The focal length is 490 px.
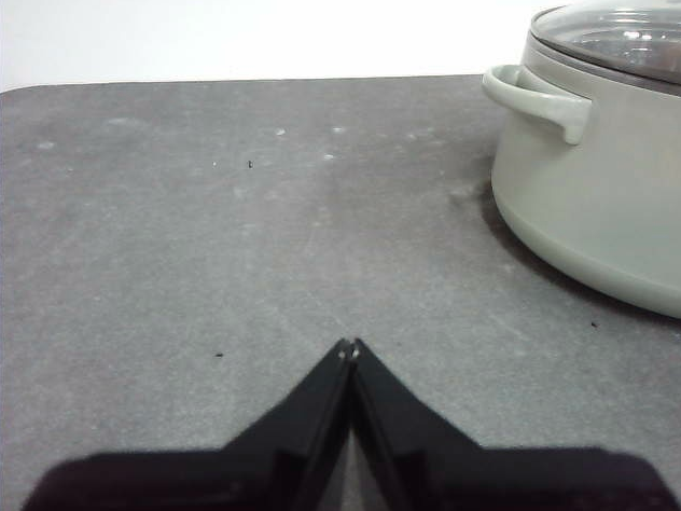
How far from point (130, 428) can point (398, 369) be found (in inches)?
5.30

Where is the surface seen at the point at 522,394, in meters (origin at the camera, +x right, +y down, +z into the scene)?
(0.093, 0.071, 0.250)

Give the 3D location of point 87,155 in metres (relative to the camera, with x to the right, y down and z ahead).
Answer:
(-0.247, -0.098, 0.486)

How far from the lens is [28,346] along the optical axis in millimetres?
278

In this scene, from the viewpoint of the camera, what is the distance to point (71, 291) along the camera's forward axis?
31.6 cm

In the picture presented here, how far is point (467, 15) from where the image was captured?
0.68 metres

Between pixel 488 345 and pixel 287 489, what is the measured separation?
23.5cm

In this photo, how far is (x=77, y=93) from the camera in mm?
652

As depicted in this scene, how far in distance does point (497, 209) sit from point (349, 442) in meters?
0.33

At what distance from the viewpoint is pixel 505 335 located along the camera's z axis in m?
0.28

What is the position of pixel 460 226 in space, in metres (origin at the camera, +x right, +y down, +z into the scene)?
(0.094, -0.022, 0.380)

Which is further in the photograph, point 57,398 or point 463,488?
point 57,398

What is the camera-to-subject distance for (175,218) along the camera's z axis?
390 millimetres

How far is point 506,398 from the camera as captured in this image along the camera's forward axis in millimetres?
247

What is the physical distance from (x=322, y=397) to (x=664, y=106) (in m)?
0.23

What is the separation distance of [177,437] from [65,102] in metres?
0.55

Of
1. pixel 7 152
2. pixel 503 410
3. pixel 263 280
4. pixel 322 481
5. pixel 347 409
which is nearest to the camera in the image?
pixel 322 481

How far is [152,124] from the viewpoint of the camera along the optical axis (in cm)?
55.7

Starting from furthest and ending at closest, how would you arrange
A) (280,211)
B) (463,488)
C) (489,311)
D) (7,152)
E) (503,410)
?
(7,152) → (280,211) → (489,311) → (503,410) → (463,488)

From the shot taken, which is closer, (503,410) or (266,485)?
(266,485)

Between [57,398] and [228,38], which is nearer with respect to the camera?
[57,398]

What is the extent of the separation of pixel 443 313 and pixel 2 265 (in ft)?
0.97

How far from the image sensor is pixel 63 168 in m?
0.46
